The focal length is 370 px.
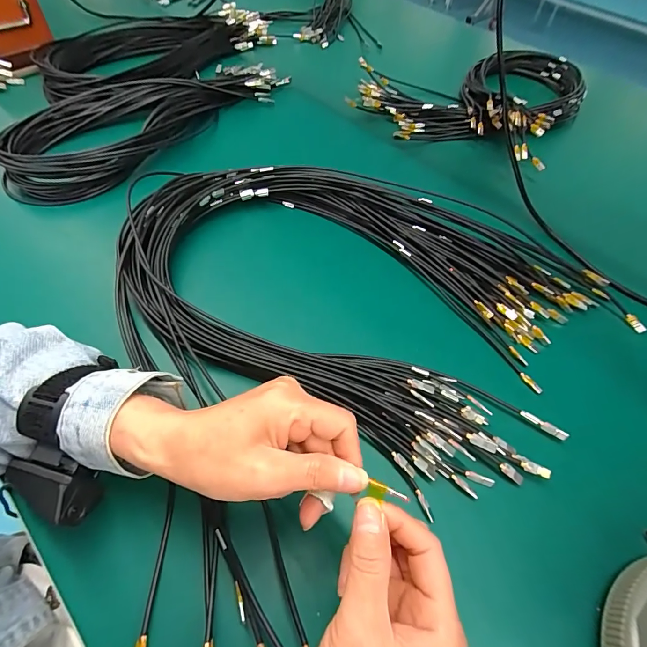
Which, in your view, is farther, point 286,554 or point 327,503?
point 286,554

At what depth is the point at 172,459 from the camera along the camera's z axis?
0.20m

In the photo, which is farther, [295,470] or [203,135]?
[203,135]

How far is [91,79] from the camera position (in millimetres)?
615

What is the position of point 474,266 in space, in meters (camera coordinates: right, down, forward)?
(0.176, -0.067, 0.430)

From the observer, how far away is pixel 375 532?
0.18m

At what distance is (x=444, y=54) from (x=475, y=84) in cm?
45.1

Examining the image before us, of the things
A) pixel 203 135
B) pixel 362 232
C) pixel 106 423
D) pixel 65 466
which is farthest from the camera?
pixel 203 135

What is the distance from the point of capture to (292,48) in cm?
83.4

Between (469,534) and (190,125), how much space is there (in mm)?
632

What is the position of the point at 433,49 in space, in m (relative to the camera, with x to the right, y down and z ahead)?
(0.308, -0.765, 1.034)

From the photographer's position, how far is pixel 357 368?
34.8 cm

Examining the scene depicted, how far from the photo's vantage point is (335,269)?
1.522ft

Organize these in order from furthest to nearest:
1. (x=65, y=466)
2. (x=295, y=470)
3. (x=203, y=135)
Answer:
(x=203, y=135) > (x=65, y=466) > (x=295, y=470)

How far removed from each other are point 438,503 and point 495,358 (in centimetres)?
16.4

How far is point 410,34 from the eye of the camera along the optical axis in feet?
3.30

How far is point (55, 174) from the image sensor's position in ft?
1.55

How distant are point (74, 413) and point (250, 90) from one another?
0.63 metres

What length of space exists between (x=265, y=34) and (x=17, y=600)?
0.99 metres

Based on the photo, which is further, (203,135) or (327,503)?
(203,135)

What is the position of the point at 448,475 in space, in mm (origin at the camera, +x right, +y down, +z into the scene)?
(104, 126, 306)

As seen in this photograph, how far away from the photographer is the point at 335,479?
0.648 feet

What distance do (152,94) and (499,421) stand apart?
0.69m
